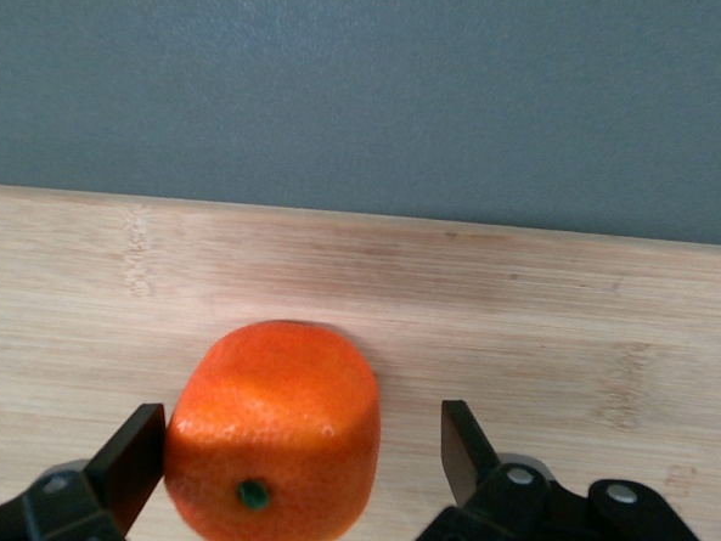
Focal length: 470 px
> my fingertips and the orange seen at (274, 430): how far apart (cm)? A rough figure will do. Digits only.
4
